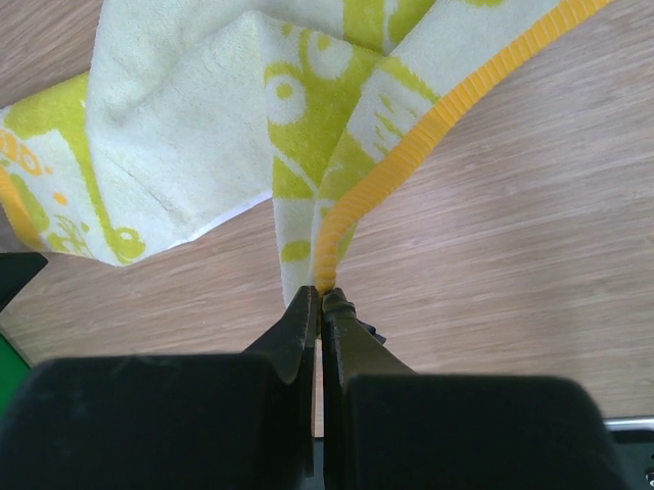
Q: Please tell me whether the spot at 614,96 or the spot at 205,114 is farther from the camera.
A: the spot at 205,114
Q: From where the camera stands, is the spot at 333,261 or the spot at 372,192 closer?
A: the spot at 333,261
Q: What's farther from the viewpoint: the spot at 489,94 or the spot at 5,370?
A: the spot at 5,370
Q: i need the depth for the spot at 549,357
A: 0.276 m
Q: Please estimate how far the spot at 333,261 lies from the spot at 205,114.
A: 0.146 m
